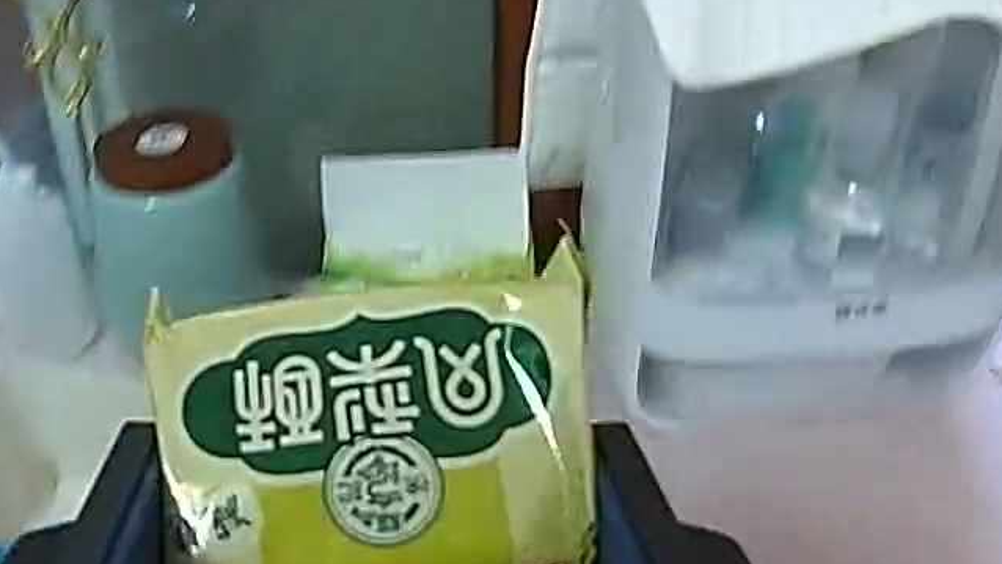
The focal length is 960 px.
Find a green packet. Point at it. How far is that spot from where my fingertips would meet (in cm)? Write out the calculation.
Where the fingertips would meet: at (382, 459), depth ≈ 12.9 cm
Green packet: at (349, 442), depth ≈ 11.0 cm
Forward = object depth - fingertip depth = 11.0 - 12.9 = -1.9 cm
Right of the fingertips ≈ -0.4 cm
Down from the fingertips ≈ -0.7 cm
Straight-line distance = √(forward² + right² + down²) = √((-1.9)² + (-0.4)² + (-0.7)²) = 2.1 cm
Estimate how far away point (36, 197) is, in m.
0.573
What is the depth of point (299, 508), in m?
0.108
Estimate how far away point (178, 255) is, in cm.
56.6
